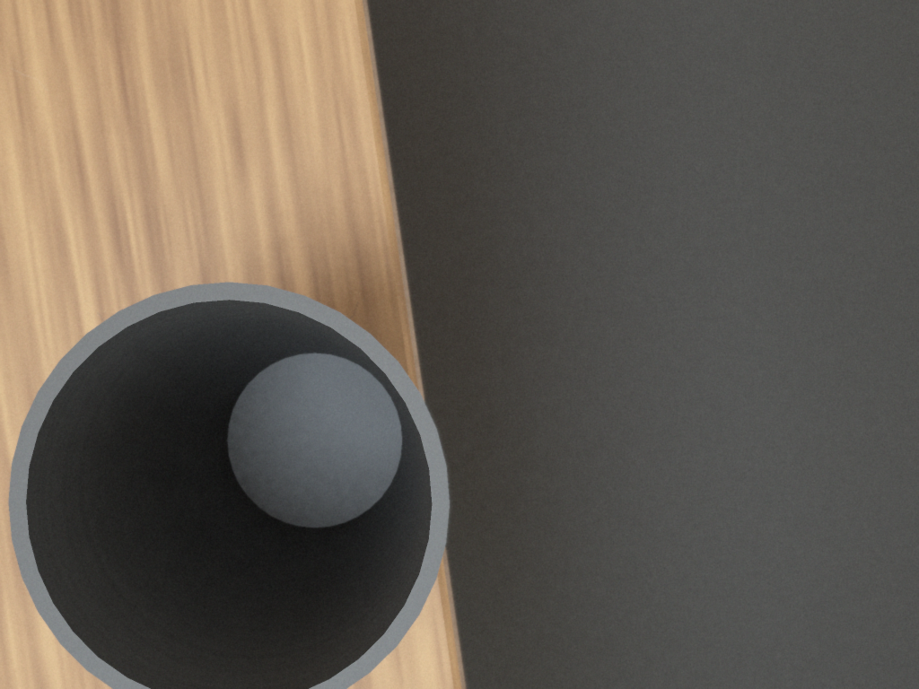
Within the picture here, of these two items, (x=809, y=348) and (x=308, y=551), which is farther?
(x=809, y=348)

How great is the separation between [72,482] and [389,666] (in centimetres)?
12.3

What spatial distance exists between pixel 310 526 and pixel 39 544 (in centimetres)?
10.9

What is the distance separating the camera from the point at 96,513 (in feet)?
0.693

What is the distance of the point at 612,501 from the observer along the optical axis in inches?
39.46

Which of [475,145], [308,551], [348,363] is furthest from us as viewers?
[475,145]

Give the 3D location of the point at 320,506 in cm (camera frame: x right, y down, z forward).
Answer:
(-3.7, 4.3, 29.1)

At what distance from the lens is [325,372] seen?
0.953ft

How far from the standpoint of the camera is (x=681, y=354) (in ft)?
3.281

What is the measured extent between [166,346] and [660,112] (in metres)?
0.848

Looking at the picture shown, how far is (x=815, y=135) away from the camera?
99.7 centimetres

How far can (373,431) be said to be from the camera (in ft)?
0.953

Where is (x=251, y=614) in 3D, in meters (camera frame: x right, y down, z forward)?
(-0.043, 0.056, 0.227)

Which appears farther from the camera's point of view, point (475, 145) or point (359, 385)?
point (475, 145)

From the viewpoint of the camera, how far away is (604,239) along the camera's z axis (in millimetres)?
999

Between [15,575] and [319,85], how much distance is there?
0.155 metres

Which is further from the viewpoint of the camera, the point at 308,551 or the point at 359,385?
the point at 359,385

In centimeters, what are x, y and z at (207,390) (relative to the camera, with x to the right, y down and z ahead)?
(-6.0, 1.1, 26.2)

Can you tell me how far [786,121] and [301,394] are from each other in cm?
81.3

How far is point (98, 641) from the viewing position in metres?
0.189

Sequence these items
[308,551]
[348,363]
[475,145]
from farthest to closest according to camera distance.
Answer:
[475,145], [348,363], [308,551]

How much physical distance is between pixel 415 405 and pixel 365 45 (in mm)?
143

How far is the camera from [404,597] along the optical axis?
189 mm
